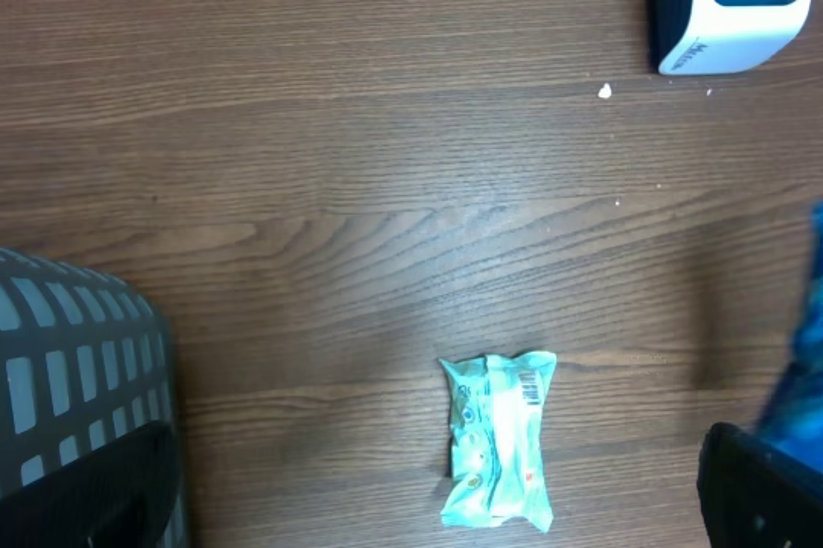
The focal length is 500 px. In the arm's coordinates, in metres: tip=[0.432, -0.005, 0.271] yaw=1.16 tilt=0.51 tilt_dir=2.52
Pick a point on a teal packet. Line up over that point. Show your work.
Teal packet: pixel (499, 385)
Going straight down, the gripper lands at: (387, 333)
Offset right in the image ≈ 0.079 m
Offset up in the image ≈ -0.034 m
Image right, in the arm's axes = (cos(yaw), sin(yaw)) = (cos(1.16), sin(1.16)) = (0.399, 0.917)
Image up, in the arm's axes = (-sin(yaw), cos(yaw)) = (-0.917, 0.399)
Move = offset right × image right + offset up × image up = 0.079 × (0.399, 0.917) + (-0.034) × (-0.917, 0.399) = (0.063, 0.059) m
New position = tip + move = (0.432, -0.005) + (0.063, 0.059) = (0.495, 0.054) m
Distance to move = √(0.063² + 0.059²) = 0.086 m
Lined up already (within 0.02 m)? 0.086 ≥ 0.02, so no
